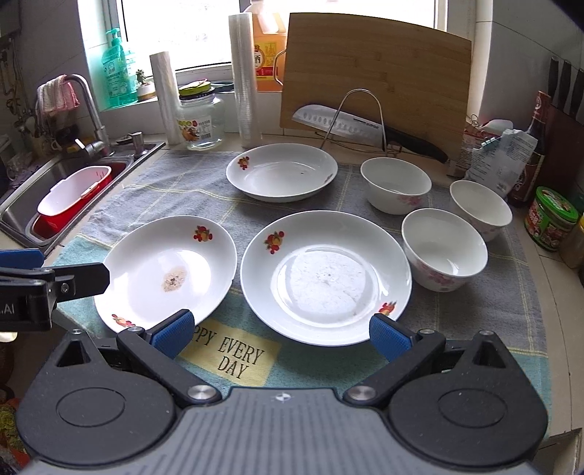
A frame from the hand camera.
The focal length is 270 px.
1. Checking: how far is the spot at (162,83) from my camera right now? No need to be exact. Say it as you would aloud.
Five hundred four millimetres
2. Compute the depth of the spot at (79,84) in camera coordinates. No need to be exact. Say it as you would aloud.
Four hundred seventy-two millimetres
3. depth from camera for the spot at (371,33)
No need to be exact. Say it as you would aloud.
Three hundred fifty-four millimetres
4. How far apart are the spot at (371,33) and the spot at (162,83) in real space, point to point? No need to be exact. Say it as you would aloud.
Four hundred sixty-five millimetres
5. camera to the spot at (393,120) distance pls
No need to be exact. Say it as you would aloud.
Four hundred nineteen millimetres
